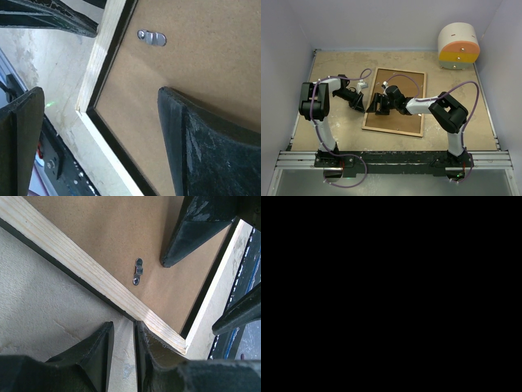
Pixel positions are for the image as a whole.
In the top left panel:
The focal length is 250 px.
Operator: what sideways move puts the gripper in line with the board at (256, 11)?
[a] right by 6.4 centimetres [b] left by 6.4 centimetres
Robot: a
